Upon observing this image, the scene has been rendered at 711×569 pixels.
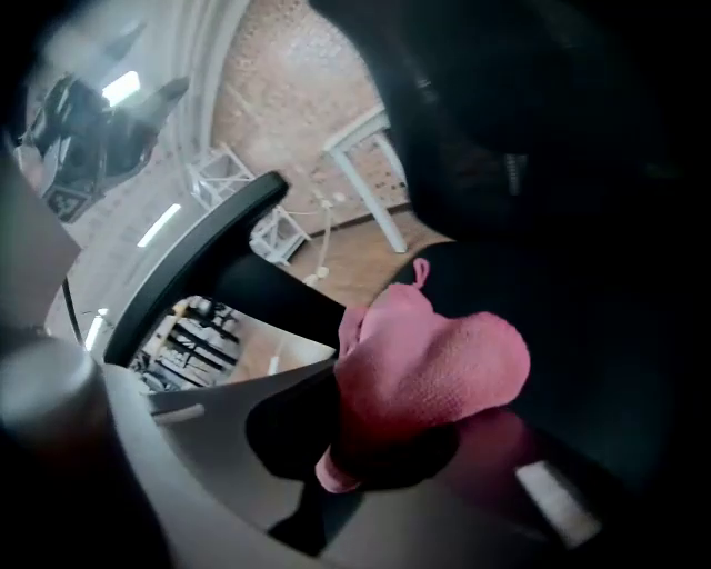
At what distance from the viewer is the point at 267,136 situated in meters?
1.334

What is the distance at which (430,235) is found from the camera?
1.011 m

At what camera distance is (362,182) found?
778 millimetres

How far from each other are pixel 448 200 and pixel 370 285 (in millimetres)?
885

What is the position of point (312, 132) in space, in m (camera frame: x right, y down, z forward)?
(-0.372, -1.277, 1.157)

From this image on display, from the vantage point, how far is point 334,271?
4.666 ft

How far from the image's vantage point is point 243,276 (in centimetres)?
14.1

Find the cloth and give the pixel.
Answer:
(433, 360)

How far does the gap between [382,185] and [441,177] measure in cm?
135.2

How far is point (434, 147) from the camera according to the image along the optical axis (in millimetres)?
142

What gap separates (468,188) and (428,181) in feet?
0.157

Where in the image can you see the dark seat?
(600,332)

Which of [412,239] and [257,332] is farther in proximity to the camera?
[257,332]

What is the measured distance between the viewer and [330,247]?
183.1cm

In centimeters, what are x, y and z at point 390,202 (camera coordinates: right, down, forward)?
(31.4, -69.4, 141.6)

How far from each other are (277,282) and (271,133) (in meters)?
2.044

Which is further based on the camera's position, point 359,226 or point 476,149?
point 359,226

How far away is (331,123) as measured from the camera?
3.393 ft

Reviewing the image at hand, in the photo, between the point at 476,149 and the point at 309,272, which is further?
the point at 309,272
